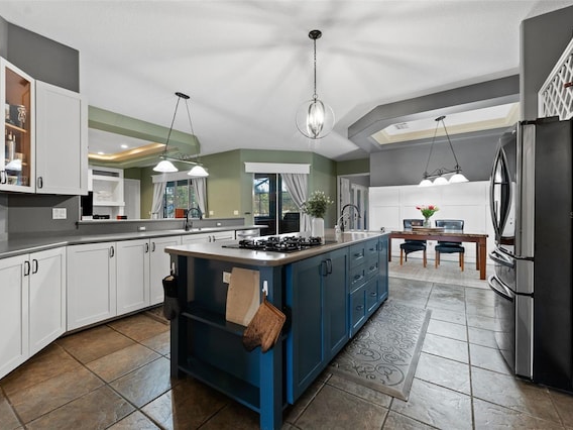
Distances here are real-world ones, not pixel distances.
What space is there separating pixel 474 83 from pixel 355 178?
232 inches

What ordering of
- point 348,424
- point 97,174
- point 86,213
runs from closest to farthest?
point 348,424 → point 86,213 → point 97,174

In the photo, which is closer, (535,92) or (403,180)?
(535,92)

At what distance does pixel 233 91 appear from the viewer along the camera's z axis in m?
3.62

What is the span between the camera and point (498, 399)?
5.37ft

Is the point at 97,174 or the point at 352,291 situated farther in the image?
the point at 97,174

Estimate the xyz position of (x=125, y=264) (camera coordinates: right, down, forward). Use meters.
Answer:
(-1.70, 0.53, 2.76)

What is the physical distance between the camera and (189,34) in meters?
2.44

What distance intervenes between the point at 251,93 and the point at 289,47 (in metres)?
1.14

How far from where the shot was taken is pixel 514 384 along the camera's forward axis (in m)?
1.78

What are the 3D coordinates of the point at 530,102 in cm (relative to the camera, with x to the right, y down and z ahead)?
(207, -96, 226)

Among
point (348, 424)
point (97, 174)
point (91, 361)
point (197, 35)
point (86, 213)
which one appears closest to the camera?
point (348, 424)

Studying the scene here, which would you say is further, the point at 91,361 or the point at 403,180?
the point at 403,180

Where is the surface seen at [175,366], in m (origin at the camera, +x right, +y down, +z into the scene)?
(-0.78, 1.06, 1.82)

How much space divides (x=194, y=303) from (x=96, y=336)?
4.40 feet

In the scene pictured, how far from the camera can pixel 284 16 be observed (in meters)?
2.23

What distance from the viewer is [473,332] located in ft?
8.37

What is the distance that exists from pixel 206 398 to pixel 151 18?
9.70 ft

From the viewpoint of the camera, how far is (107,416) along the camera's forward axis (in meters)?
1.48

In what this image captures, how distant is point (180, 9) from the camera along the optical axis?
2133 mm

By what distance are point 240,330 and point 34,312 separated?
172 centimetres

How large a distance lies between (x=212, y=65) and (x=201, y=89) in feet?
2.17

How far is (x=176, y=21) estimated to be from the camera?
7.45 feet
